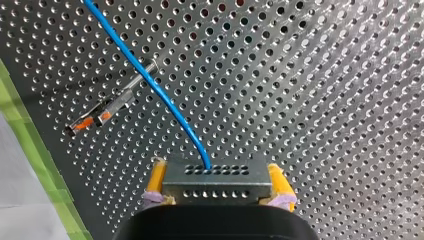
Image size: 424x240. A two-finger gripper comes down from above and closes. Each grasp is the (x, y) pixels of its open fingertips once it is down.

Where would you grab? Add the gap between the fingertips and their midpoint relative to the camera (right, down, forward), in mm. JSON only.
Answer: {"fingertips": [[94, 88], [107, 130]], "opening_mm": 37, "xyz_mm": [-93, -15, 250]}

